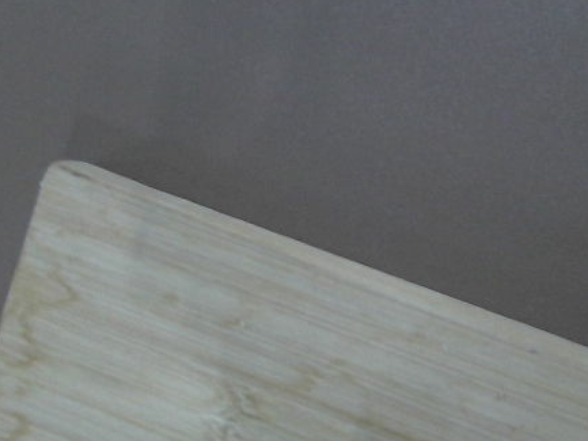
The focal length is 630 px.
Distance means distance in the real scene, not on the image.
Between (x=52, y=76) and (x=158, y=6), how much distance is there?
3.9cm

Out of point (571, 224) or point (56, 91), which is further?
point (56, 91)

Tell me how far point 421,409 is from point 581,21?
11.7 centimetres

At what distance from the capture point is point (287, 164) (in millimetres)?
187

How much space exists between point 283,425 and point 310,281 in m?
0.041

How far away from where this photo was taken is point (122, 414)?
180mm

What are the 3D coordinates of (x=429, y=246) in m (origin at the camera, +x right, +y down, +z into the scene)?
(0.040, 0.008, 0.182)

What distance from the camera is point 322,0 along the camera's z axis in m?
0.183

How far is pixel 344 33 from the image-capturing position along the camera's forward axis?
0.598ft

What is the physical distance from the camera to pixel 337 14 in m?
0.182

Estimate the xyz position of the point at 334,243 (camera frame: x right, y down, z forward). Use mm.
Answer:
(12, 7, 186)

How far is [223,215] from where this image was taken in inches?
7.16

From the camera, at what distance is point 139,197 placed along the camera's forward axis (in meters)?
0.176

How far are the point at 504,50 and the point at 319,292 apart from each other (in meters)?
0.086

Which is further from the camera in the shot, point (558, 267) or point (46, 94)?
point (46, 94)

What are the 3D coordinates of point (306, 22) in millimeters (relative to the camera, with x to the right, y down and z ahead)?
(4, -58, 184)

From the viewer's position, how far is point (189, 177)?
19.2 cm

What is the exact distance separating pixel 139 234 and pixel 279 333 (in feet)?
0.155

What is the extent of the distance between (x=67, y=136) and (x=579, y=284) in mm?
159

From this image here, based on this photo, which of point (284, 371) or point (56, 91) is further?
point (56, 91)

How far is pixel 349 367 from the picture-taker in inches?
6.67
